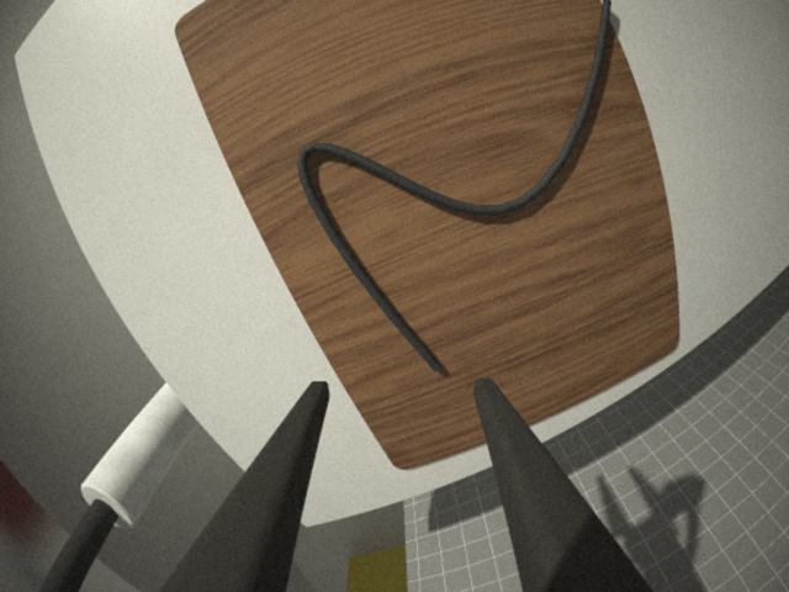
(1) How far should the end effector advance along its axis to be level with pixel [308, 361]?
Solution: approx. 12.3 cm
(2) to reach pixel [652, 21] the gripper should move how much each direction in its frame
Solution: right 19.1 cm, then up 19.9 cm, then forward 13.7 cm
(3) To get my fingers lined up with pixel [413, 175], which way and how far do I move sideways?
Solution: right 0.8 cm
(4) What's the range from the camera to pixel [413, 175]?
Solution: approx. 20.2 cm
(5) Given the wrist camera frame, should the end effector be moved up or down to point directly at pixel [413, 175]?
Solution: up
